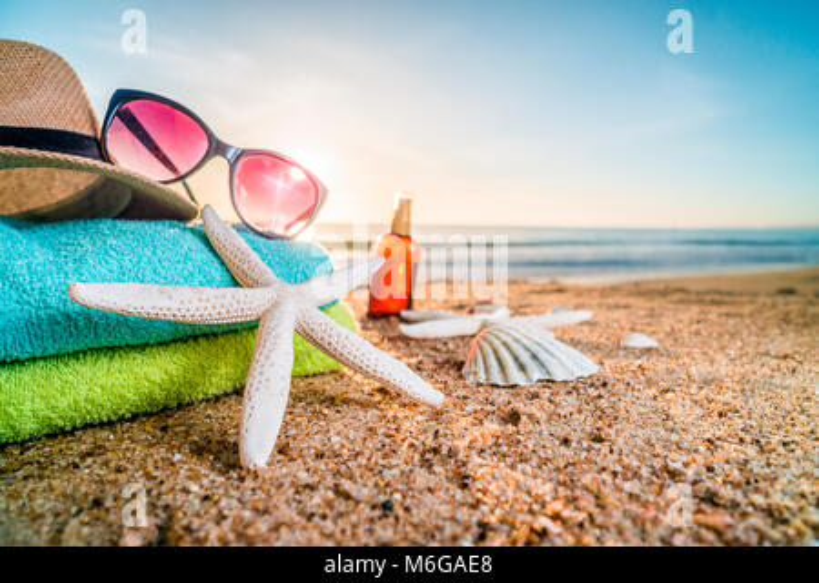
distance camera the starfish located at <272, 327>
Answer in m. 0.219 m
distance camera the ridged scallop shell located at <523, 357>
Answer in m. 0.282 m
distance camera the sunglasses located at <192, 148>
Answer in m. 0.276 m
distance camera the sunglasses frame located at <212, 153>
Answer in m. 0.279 m
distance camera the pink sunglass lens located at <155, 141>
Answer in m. 0.264 m
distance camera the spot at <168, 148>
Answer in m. 0.270 m
